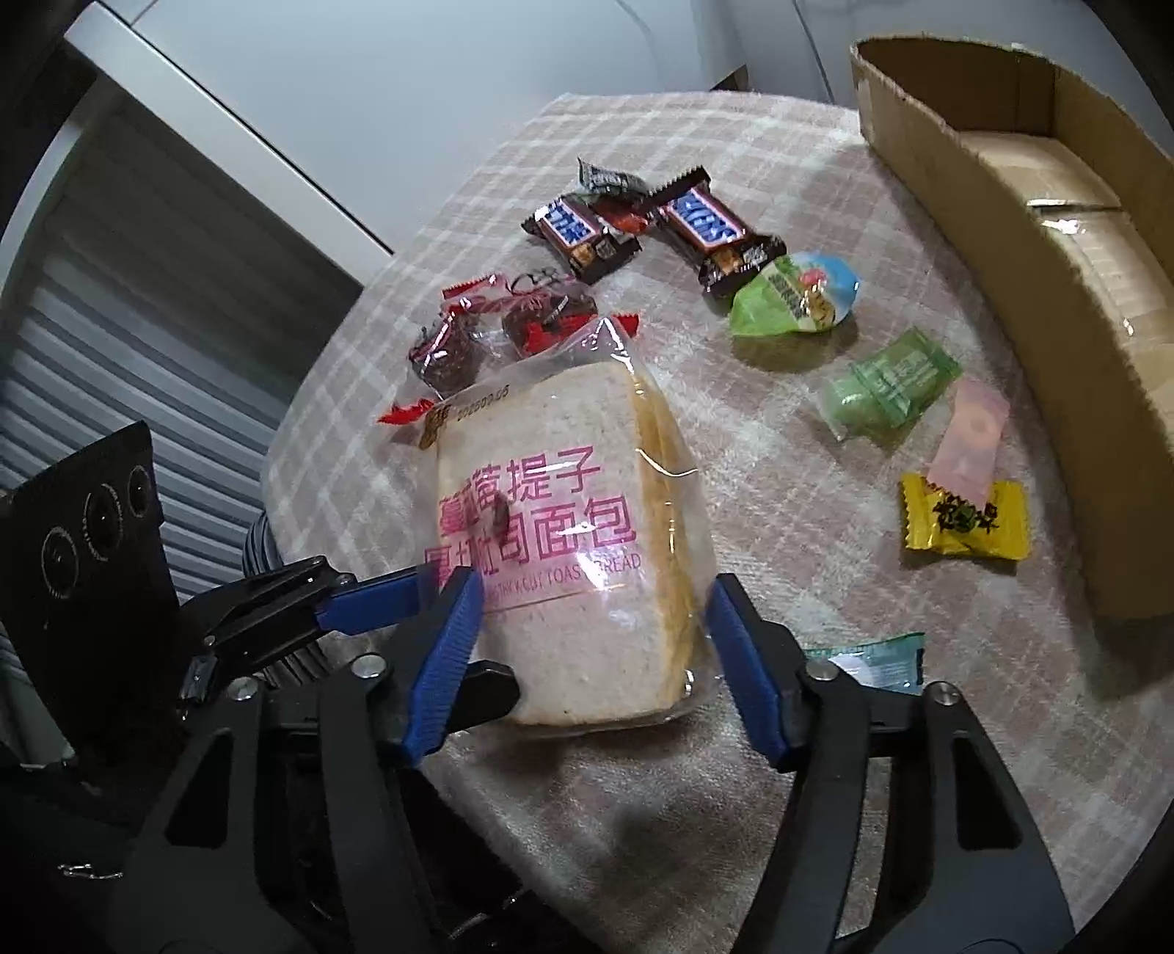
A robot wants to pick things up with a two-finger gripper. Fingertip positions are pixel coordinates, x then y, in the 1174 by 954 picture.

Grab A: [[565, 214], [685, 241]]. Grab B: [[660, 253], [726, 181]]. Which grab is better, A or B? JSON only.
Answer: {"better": "B", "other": "too_narrow"}

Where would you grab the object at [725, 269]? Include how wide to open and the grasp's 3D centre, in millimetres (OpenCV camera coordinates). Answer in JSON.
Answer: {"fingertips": [[651, 256], [726, 176]], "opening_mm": 69, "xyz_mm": [49, -122, 191]}

